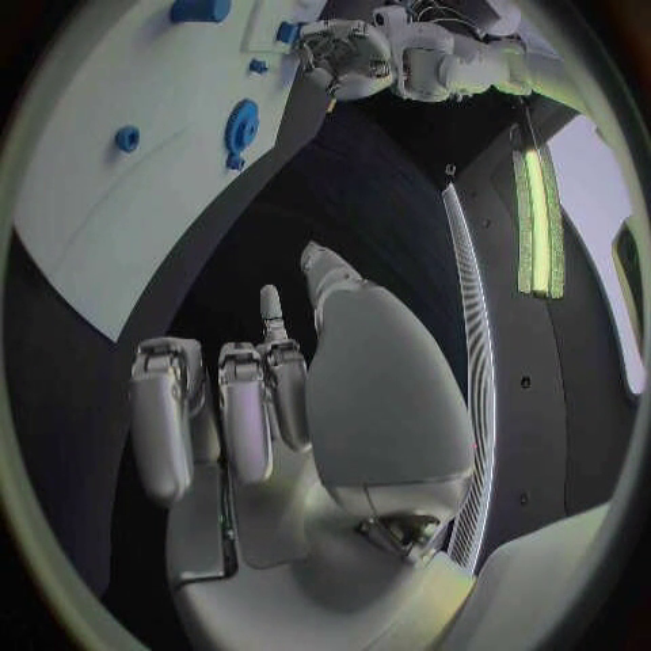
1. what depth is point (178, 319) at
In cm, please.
That's 25.7 cm.
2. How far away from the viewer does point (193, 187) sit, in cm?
Roughly 15.8 cm.
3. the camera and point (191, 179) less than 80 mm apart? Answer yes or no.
No
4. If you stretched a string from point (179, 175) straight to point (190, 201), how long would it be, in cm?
It's about 4.2 cm.
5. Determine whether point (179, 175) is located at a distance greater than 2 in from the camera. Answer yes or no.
Yes
